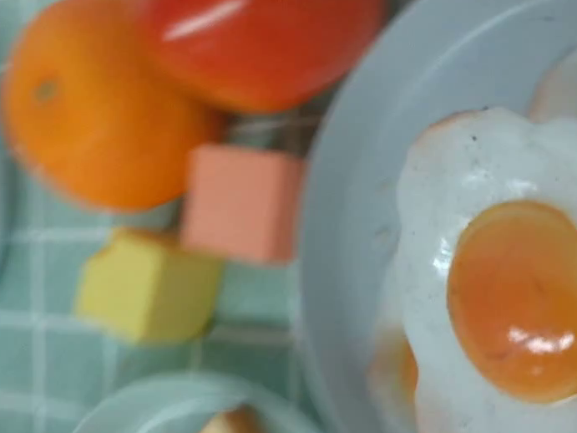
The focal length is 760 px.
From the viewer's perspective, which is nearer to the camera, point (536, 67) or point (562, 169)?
point (562, 169)

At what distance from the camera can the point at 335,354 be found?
24.7 centimetres

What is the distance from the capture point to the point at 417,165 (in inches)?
5.93

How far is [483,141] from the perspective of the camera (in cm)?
14.0

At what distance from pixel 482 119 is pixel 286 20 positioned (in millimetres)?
88

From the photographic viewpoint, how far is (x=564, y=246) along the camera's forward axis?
4.98 inches

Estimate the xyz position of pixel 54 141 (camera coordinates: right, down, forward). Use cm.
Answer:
(-7.6, -2.4, 26.1)

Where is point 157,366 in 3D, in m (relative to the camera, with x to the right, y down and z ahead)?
(-0.054, 0.063, 0.320)

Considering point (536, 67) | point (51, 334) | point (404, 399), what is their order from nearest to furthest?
point (536, 67)
point (404, 399)
point (51, 334)

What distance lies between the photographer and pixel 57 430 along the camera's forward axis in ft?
1.185

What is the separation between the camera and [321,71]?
22.7cm

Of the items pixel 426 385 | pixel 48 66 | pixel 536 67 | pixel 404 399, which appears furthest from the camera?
pixel 48 66

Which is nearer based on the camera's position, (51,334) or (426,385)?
(426,385)

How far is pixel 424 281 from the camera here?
0.493 feet

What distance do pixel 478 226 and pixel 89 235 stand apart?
0.241 meters

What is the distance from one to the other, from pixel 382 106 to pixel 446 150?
0.304ft

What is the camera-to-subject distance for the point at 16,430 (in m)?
0.381

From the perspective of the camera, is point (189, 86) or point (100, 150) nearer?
point (189, 86)

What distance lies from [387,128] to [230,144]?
0.230 feet

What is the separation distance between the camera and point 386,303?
0.797 ft

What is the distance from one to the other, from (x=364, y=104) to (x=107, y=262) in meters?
0.112

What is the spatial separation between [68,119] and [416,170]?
14.3 cm

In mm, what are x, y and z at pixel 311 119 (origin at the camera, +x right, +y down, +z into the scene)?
(8, -33, 265)
